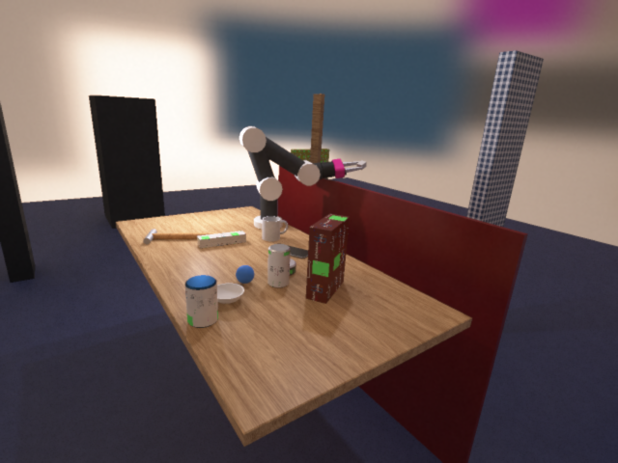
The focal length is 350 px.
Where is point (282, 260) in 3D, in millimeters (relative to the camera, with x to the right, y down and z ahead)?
(-78, 87, 1039)

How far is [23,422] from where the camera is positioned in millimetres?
1417

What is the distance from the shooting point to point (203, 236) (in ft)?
4.459

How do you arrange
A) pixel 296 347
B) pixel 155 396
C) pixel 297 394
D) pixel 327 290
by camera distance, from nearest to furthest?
pixel 297 394 < pixel 296 347 < pixel 327 290 < pixel 155 396

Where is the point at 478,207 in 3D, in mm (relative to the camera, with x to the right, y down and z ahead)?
(921, -129, 1916)

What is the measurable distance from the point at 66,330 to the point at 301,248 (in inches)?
61.27

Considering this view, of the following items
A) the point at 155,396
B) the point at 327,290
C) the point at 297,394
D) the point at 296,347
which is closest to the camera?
the point at 297,394

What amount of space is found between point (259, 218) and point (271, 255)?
24.45 inches

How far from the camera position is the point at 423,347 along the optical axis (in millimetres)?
853

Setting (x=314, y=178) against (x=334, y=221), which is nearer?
(x=334, y=221)

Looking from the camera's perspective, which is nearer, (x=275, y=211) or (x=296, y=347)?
(x=296, y=347)

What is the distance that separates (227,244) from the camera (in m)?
1.389

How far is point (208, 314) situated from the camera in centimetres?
84.7

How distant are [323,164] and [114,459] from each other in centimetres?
142.5

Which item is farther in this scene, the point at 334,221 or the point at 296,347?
the point at 334,221

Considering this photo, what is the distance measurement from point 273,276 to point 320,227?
0.740 feet

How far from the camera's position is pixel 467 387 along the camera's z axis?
1.205m

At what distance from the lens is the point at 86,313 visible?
7.126ft

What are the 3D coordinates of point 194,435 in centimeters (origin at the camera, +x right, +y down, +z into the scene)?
(-45.4, 81.1, 139.9)

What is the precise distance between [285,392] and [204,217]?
1208mm

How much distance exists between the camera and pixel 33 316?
2105mm

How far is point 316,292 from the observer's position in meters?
0.997

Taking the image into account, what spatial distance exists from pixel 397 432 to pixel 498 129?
150.1 cm
